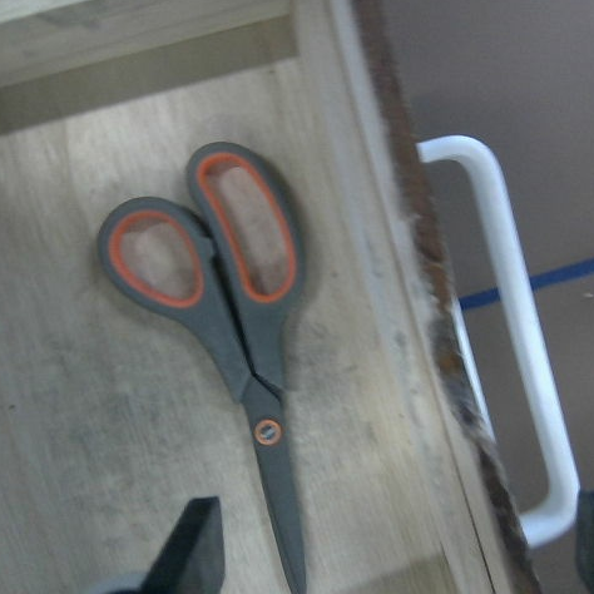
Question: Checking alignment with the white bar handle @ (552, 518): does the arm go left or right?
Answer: right

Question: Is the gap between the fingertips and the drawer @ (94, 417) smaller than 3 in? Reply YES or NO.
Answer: NO

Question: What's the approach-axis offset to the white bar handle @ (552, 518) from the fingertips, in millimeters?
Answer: 68

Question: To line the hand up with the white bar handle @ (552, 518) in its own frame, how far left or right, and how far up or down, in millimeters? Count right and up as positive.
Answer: 67, -38

